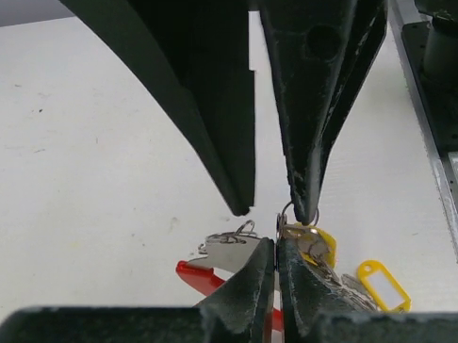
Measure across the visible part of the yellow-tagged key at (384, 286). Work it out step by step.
Real size ≈ 2.2 cm
Opposite edges: (372, 296), (395, 279)
Apparent size = √((395 - 372)² + (296 - 279)²) = 29 px
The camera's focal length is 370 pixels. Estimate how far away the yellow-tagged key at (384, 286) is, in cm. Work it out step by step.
Depth = focal length × real size / apparent size = 370 × 2.2 / 29 = 28.1 cm
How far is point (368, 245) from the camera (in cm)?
29.8
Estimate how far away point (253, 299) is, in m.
0.085
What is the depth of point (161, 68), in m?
0.094
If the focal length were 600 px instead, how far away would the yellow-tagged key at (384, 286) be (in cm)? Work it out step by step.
Depth = focal length × real size / apparent size = 600 × 2.2 / 29 = 45.5 cm
